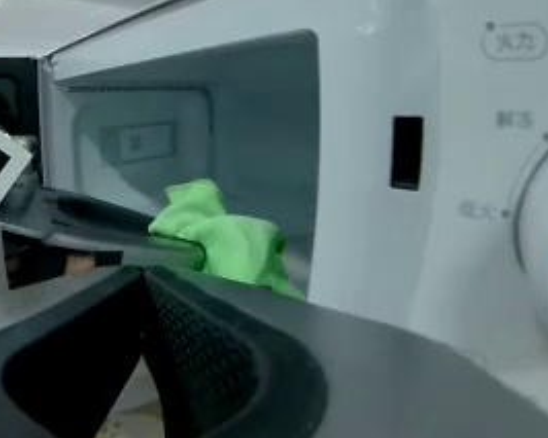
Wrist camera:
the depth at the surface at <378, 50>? 100 millimetres
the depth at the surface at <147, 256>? 155 millimetres
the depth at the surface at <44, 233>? 111 millimetres
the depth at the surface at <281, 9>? 112 millimetres
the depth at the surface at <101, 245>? 134 millimetres
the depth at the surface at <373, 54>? 101 millimetres
